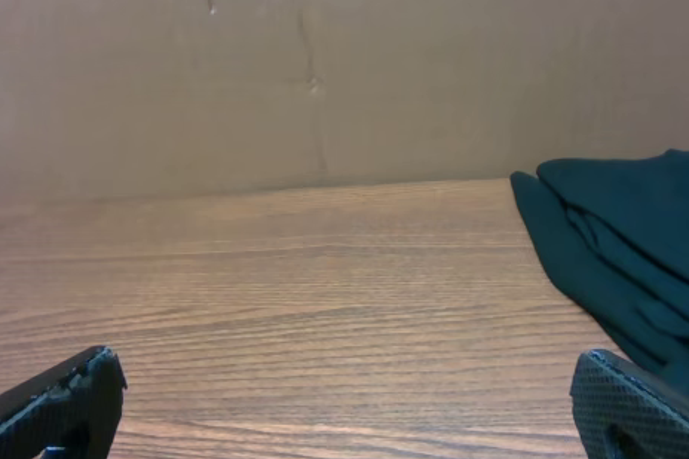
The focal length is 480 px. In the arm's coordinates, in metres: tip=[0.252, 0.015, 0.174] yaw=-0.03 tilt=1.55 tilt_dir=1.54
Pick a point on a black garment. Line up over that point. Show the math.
Black garment: pixel (679, 236)
Where the gripper would land: below the image
Offset right in the image ≈ 0.271 m
Offset up in the image ≈ 0.289 m
Image right, in the arm's axes = (cos(yaw), sin(yaw)) = (cos(-0.03), sin(-0.03)) = (1.000, -0.030)
Image up, in the arm's axes = (-sin(yaw), cos(yaw)) = (0.030, 1.000)
Move = offset right * image right + offset up * image up = 0.271 * (1.000, -0.030) + 0.289 * (0.030, 1.000) = (0.280, 0.281) m
New position = tip + move = (0.252, 0.015) + (0.280, 0.281) = (0.532, 0.296) m
Distance to move = sqrt(0.280^2 + 0.281^2) = 0.397 m
Already lined up (within 0.02 m)? 0.397 >= 0.02, so no
